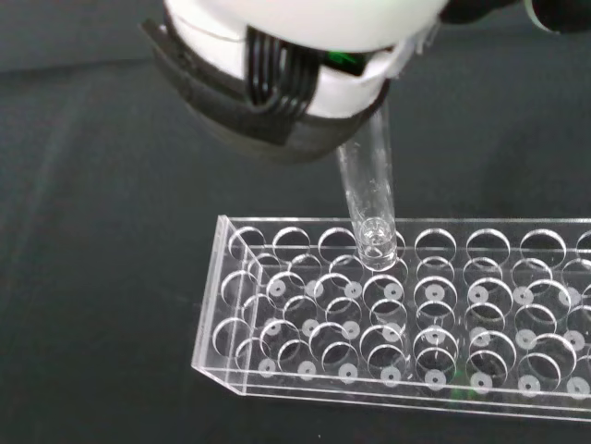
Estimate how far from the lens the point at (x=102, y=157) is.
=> From the lens, the point at (x=102, y=157) is about 43.5 centimeters away.
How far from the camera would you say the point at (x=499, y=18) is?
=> The point at (x=499, y=18) lies at roughly 41.4 centimeters from the camera.
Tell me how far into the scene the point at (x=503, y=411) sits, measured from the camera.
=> The point at (x=503, y=411) has a depth from the camera of 30.0 centimeters.
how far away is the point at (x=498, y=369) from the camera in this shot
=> The point at (x=498, y=369) sits 30.8 centimeters from the camera.
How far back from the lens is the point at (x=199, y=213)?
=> The range from the camera to the point at (x=199, y=213) is 39.5 centimeters.
